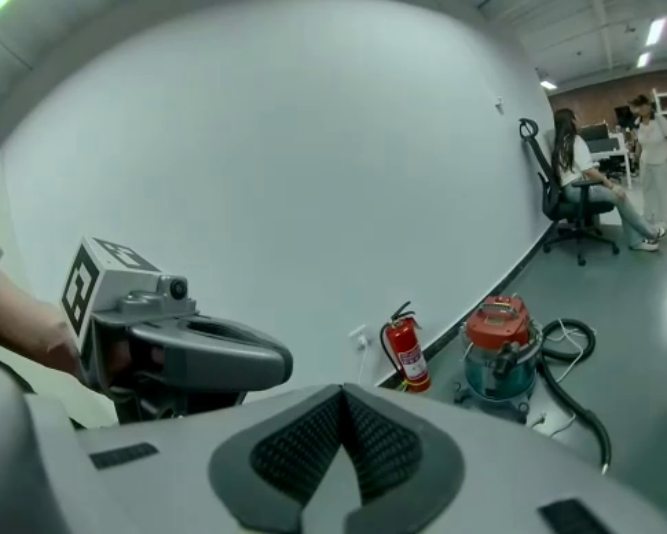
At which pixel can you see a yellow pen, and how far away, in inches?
The camera can't see the yellow pen from here.
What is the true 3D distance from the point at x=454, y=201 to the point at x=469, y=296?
about 23.0 inches
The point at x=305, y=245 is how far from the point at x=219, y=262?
about 12.8 inches
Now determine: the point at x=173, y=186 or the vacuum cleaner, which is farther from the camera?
the point at x=173, y=186
